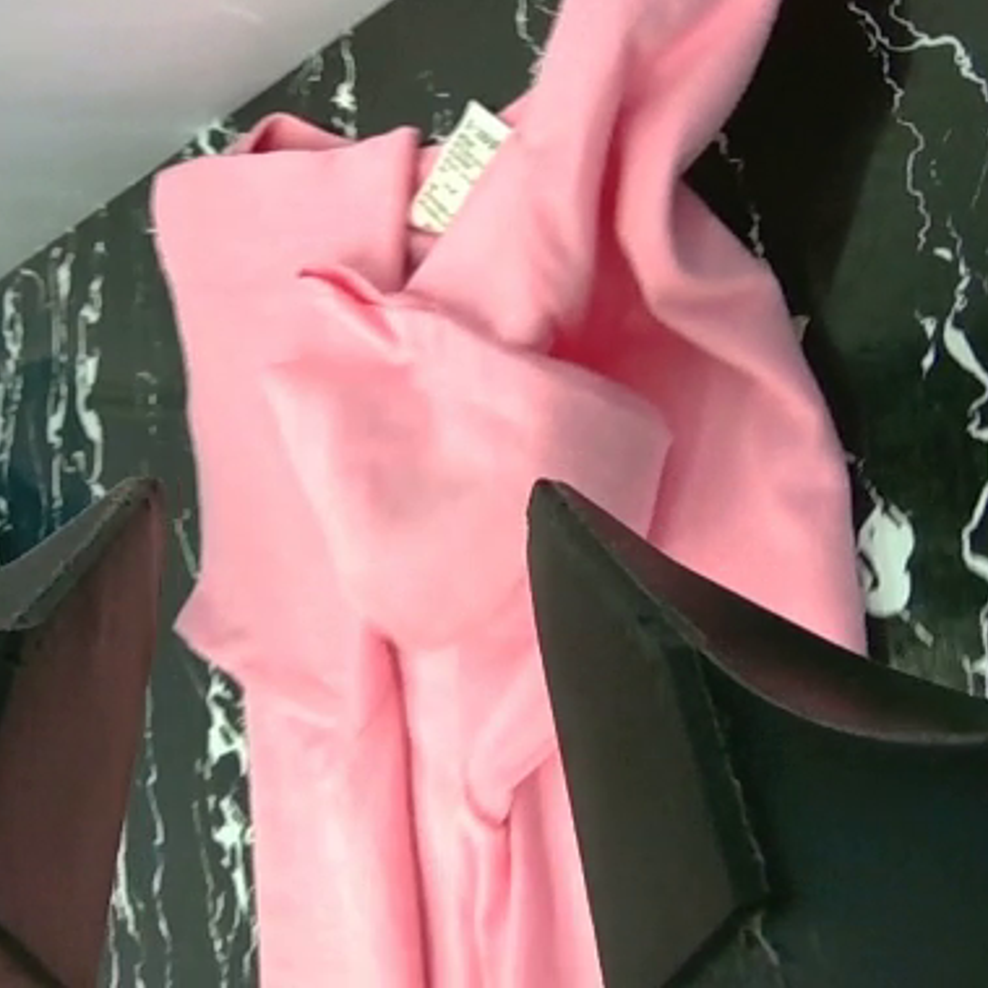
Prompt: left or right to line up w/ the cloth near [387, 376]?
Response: The cloth near [387, 376]? right.

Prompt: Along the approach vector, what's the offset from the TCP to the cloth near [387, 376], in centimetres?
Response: 9.6 centimetres or so.

